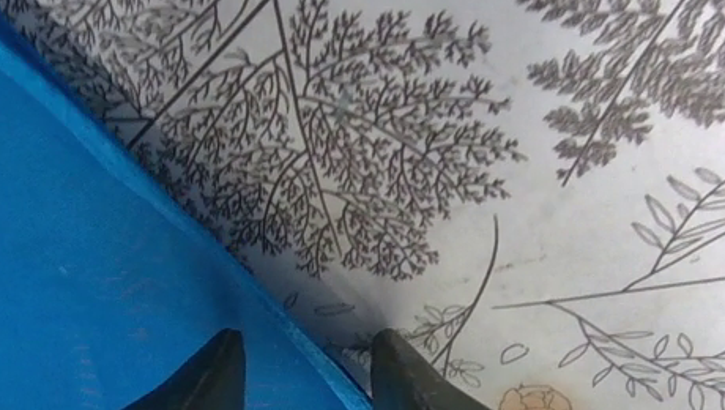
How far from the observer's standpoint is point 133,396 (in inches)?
6.89

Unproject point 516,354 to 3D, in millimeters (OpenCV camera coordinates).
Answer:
(32, 32, 145)

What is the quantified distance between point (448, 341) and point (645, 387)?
0.042 m

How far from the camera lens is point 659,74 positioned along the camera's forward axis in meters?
0.108

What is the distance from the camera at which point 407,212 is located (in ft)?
0.424

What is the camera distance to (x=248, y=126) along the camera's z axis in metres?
0.124

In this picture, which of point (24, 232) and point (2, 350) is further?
point (2, 350)

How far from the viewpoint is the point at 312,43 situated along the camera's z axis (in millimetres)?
114

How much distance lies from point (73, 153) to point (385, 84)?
0.063 metres

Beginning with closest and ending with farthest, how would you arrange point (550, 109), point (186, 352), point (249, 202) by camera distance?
point (550, 109), point (249, 202), point (186, 352)

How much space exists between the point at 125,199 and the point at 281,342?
0.047m

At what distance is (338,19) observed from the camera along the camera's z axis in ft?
0.363

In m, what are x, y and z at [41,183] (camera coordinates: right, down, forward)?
(-0.066, -0.004, 0.137)

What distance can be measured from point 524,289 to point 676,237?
0.093 ft

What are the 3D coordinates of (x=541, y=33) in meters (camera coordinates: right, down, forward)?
(0.027, -0.025, 0.107)

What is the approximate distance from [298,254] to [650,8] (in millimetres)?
76

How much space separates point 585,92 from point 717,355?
64 millimetres

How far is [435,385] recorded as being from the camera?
106 millimetres

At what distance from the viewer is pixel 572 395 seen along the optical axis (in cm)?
14.9

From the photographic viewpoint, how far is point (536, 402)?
15.2cm

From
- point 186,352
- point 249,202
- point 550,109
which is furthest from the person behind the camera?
point 186,352

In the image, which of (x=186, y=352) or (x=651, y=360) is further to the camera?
(x=186, y=352)

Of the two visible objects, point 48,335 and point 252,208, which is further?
point 48,335
